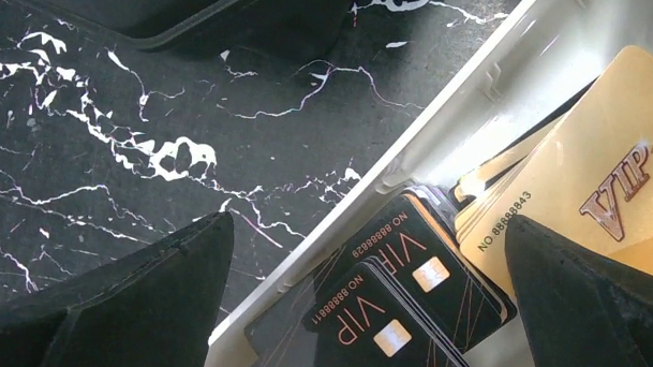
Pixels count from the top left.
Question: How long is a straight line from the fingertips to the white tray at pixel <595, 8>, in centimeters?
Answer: About 14.2cm from the white tray at pixel <595, 8>.

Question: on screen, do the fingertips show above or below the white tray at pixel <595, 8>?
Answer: The fingertips appear below the white tray at pixel <595, 8> in the photo.

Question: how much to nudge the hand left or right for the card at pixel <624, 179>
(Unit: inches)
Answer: 3.2in to the right, more or less.

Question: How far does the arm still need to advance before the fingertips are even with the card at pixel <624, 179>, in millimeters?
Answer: Close to 8mm.

